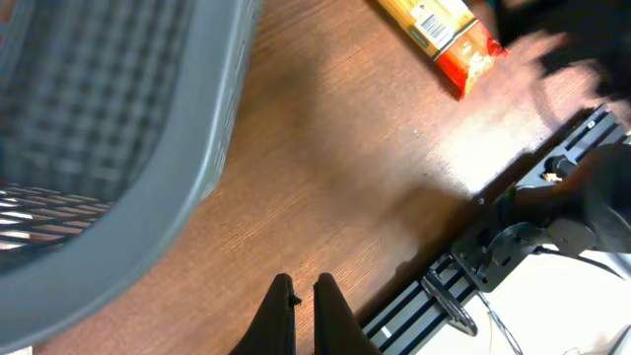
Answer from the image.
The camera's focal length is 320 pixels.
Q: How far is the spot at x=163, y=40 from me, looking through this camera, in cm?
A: 35 centimetres
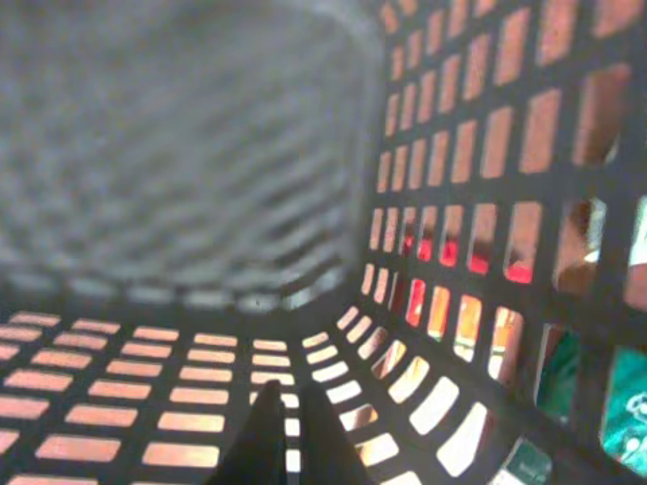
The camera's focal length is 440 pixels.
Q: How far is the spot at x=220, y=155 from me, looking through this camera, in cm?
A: 28 centimetres
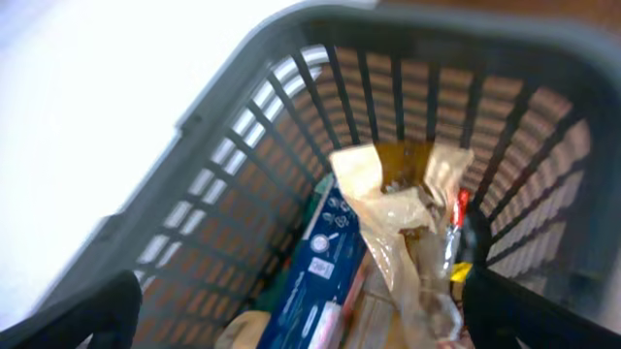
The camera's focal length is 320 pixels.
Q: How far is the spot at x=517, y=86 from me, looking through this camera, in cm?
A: 23 centimetres
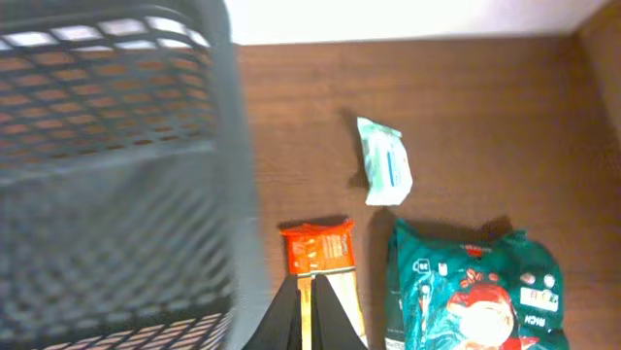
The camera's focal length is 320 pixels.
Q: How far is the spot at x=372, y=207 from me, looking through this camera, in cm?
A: 46 centimetres
